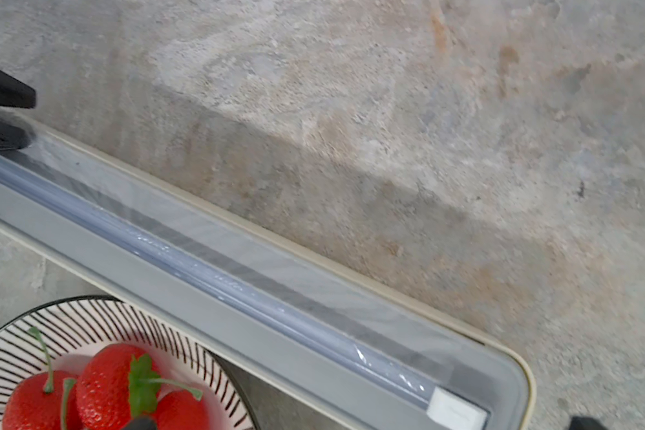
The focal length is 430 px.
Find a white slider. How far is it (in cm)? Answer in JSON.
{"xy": [458, 412], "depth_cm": 16.1}
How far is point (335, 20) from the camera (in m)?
0.274
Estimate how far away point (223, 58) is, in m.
0.281
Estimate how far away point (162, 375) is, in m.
0.236
